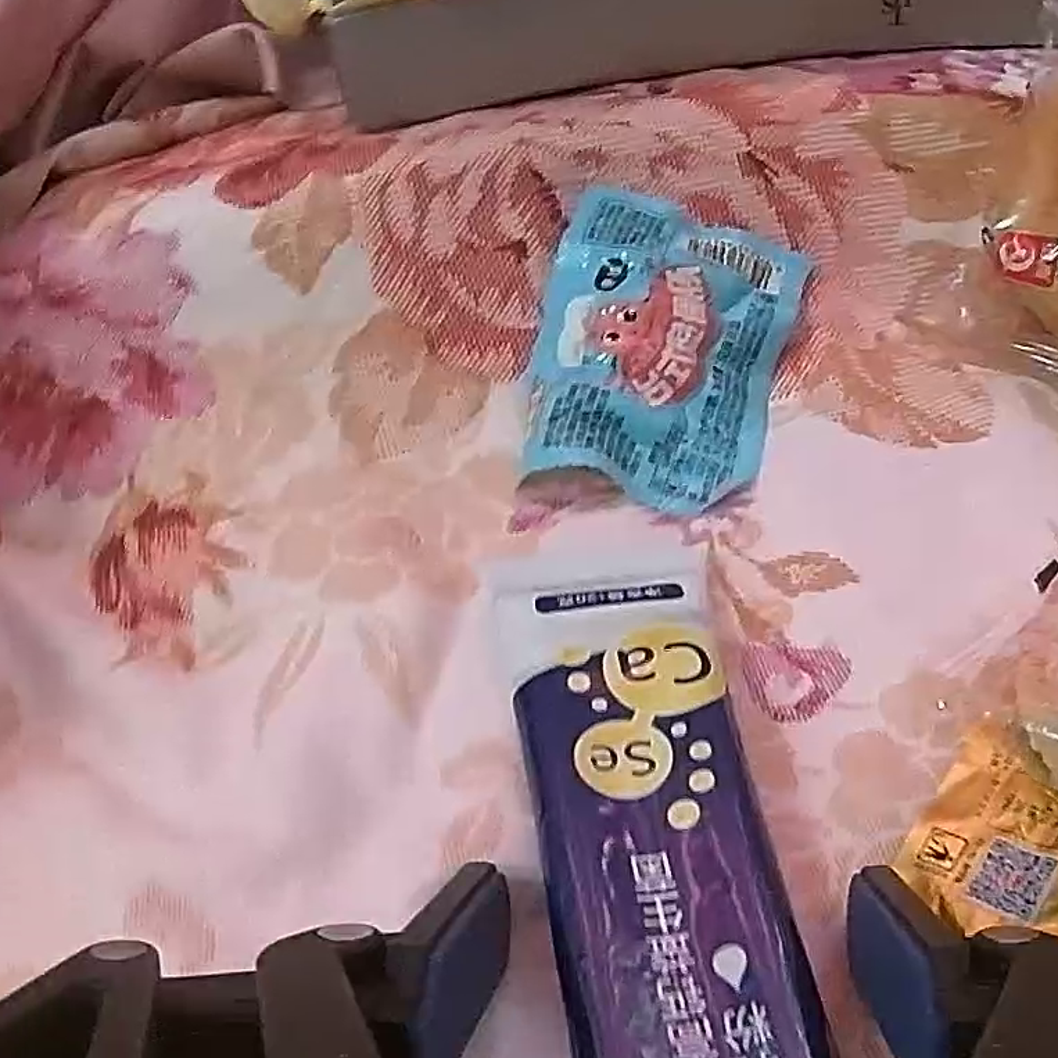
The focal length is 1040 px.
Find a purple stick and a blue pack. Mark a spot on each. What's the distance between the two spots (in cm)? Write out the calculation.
Purple stick: at (667, 868), depth ≈ 14.2 cm
Blue pack: at (660, 369), depth ≈ 23.9 cm
Gap in the image plane ≈ 9.6 cm
Depth gap = 23.9 - 14.2 = 9.7 cm
Distance = √(gap in the image plane² + depth gap²) = √(9.6² + 9.7²) = 13.6 cm
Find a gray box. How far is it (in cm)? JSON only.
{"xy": [806, 15], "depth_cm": 25.7}
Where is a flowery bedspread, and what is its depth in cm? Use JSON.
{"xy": [140, 522], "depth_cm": 22.7}
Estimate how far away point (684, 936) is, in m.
0.135
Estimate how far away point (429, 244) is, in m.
0.248
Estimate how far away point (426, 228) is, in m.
0.248
